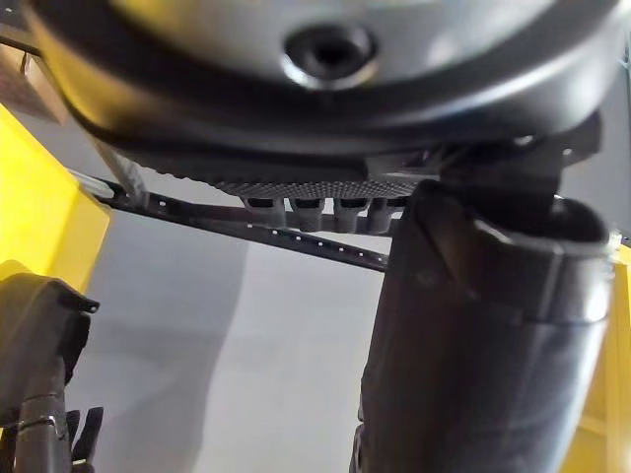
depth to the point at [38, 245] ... 0.34m
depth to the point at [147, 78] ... 0.04m
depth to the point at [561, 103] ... 0.05m
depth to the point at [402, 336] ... 0.06m
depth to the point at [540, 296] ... 0.05m
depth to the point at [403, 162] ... 0.06m
